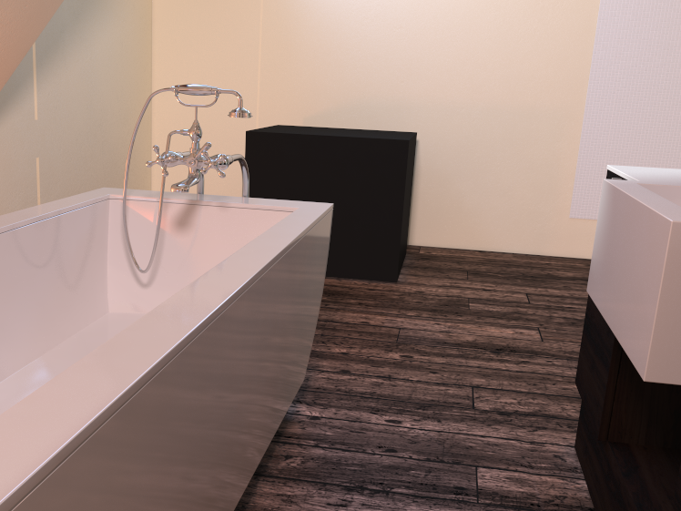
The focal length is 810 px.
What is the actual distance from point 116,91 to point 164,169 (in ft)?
9.31

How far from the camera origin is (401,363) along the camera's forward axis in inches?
122

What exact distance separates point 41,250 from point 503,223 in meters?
3.70

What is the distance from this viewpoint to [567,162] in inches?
204

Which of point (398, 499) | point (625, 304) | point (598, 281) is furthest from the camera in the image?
point (398, 499)

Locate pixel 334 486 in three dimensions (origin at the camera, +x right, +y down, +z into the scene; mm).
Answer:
(-16, 613, 2133)

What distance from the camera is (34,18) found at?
2880mm

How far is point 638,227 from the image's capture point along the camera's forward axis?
1483 mm

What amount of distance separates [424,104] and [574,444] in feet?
10.4

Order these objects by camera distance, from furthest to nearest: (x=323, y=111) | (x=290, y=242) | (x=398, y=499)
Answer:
(x=323, y=111), (x=398, y=499), (x=290, y=242)

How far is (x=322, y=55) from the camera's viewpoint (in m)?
5.27

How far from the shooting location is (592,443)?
2212mm

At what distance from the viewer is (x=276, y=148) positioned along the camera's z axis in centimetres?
430

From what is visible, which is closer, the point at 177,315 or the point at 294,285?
the point at 177,315

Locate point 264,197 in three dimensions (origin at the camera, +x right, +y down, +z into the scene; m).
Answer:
(-0.41, -0.32, 4.37)

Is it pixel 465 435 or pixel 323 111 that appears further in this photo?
pixel 323 111

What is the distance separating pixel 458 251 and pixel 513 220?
16.1 inches

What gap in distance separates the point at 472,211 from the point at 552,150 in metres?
0.63

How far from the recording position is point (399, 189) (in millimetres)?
4256

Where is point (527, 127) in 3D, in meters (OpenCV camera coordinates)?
(1.18, -0.81, 5.18)

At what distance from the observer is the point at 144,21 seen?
5245 millimetres

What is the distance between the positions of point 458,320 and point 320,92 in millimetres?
2196
